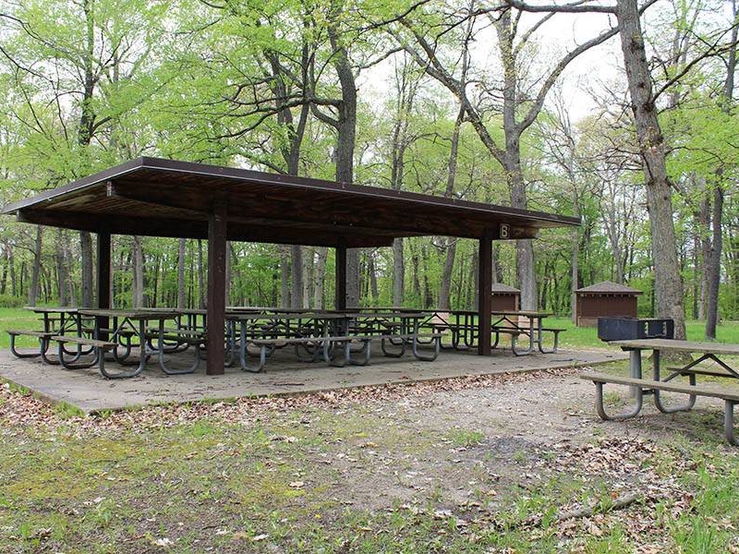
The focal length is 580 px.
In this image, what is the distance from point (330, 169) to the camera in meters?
21.7

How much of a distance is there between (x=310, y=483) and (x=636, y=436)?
2.81 m

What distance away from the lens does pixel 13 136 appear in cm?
2014

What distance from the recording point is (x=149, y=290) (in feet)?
136

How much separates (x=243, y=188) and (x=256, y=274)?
27.5 m

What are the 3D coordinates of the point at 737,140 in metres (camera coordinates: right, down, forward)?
(7.93, -2.93, 12.37)

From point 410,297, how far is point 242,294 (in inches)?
436

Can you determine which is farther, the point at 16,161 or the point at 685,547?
the point at 16,161

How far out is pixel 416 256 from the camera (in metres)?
34.8

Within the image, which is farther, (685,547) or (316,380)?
(316,380)

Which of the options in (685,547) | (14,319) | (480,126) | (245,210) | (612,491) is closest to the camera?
(685,547)

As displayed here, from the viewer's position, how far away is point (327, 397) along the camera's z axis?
20.2 ft

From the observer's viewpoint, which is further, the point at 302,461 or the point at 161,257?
the point at 161,257

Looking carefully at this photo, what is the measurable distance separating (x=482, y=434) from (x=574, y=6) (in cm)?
832

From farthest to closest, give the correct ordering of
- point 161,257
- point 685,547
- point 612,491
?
point 161,257 → point 612,491 → point 685,547

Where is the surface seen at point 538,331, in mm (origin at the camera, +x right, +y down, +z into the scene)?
(3175, 1018, 10839)

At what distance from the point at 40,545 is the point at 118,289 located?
135 feet

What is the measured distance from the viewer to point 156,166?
573 cm

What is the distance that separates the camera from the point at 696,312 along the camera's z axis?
117 feet

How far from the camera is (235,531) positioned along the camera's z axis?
9.18 ft

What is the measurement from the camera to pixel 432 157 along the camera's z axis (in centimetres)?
2528

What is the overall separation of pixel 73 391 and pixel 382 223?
522cm

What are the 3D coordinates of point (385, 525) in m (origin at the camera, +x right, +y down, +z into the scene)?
(0.08, 1.25, 2.90)
